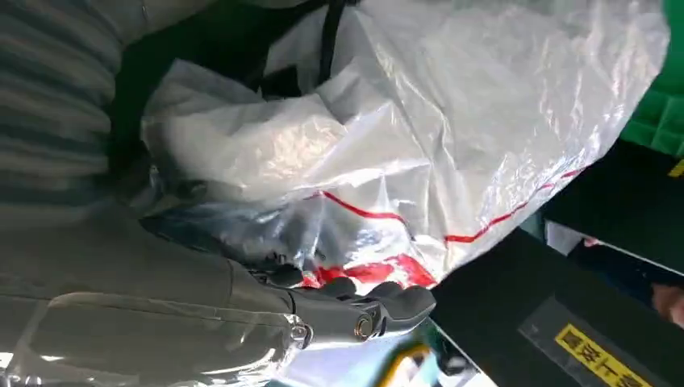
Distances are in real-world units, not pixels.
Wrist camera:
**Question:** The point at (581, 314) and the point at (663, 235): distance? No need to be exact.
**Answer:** about 22 centimetres

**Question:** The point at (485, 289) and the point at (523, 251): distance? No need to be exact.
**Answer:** about 6 centimetres

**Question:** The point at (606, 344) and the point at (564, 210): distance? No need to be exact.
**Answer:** about 27 centimetres

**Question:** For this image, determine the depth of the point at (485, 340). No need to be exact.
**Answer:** about 34 centimetres

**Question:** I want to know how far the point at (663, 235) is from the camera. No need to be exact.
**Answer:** about 44 centimetres

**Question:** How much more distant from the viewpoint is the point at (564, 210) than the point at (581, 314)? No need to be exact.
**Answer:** about 20 centimetres

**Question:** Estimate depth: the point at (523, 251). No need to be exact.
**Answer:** about 37 centimetres

